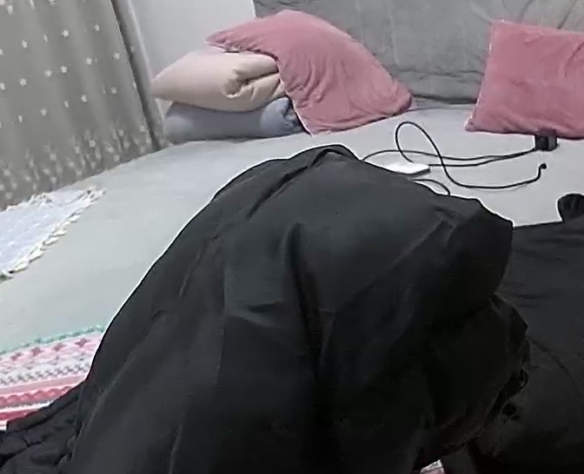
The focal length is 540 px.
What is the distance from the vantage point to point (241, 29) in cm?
179.1

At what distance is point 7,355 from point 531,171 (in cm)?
94.9

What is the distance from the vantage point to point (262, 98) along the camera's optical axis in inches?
65.16

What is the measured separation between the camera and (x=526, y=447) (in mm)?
238

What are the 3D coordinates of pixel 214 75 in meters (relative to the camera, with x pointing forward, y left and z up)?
(1.674, 0.225, 0.524)

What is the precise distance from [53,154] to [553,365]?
2.571m

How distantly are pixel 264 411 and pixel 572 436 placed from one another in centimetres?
24.1

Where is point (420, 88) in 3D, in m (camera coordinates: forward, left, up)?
(1.746, -0.449, 0.499)

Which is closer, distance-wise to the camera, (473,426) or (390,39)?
(473,426)

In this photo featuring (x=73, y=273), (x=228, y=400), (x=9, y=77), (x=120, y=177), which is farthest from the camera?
(x=9, y=77)

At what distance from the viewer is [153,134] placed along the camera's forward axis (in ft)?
9.337

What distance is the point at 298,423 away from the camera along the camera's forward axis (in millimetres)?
64

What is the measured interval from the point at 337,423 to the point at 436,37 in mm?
1802

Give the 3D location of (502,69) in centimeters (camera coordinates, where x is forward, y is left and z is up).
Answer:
(136.8, -60.1, 46.8)

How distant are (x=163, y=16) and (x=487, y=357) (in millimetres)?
2809

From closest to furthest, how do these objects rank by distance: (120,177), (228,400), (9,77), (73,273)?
(228,400), (73,273), (120,177), (9,77)

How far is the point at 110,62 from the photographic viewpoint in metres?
2.613

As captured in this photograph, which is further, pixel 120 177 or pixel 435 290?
pixel 120 177

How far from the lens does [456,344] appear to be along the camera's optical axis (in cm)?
7.4

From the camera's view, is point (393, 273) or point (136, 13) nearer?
point (393, 273)

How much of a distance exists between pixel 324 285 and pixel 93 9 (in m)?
2.885

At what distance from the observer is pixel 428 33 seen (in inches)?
65.92

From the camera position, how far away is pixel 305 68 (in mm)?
1683
